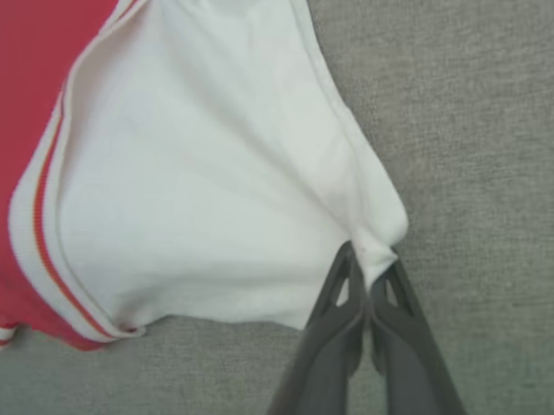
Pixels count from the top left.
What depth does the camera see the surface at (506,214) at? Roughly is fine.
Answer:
12 cm
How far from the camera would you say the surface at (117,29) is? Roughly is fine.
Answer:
18 cm
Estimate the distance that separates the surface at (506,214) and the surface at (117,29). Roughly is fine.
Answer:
17 cm
